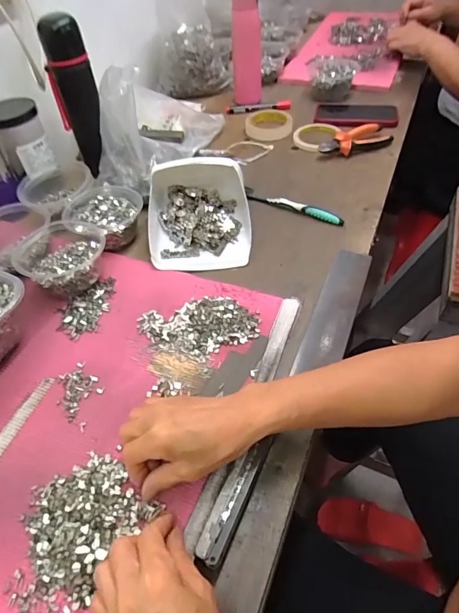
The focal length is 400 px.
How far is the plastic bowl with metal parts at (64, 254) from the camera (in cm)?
55.8
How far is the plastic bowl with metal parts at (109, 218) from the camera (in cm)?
62.9
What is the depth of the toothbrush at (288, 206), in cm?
65.4
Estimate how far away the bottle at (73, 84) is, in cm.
70.2
